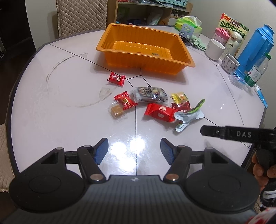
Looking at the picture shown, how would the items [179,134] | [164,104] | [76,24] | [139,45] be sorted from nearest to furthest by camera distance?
[179,134]
[164,104]
[139,45]
[76,24]

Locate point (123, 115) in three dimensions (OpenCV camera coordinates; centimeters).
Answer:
(-2.5, 1.4, 28.2)

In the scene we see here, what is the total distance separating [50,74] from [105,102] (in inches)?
8.13

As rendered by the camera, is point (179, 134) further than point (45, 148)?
Yes

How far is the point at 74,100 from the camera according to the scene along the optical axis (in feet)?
0.927

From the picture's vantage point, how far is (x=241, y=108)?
374 mm

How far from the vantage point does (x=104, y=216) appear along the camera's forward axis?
35 millimetres

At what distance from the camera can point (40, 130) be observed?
22.7cm

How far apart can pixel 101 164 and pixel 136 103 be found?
14.8cm

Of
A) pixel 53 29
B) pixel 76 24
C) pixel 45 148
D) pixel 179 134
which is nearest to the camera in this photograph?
pixel 45 148

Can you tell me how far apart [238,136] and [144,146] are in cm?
17.6

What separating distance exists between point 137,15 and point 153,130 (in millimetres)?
1498

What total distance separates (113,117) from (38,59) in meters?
0.369

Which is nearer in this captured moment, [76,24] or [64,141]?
[64,141]

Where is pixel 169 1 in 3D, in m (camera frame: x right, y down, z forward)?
(0.361, -1.116, 0.940)

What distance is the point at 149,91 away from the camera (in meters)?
0.299

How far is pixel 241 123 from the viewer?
0.333m

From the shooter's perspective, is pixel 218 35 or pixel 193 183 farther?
pixel 218 35

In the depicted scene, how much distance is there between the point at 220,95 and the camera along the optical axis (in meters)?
0.385

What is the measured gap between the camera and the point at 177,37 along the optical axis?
0.422 meters

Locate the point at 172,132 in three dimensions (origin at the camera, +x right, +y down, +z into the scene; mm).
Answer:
(84, 52, 278)

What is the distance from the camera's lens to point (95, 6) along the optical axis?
0.782 meters

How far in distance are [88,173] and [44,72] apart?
38.9cm
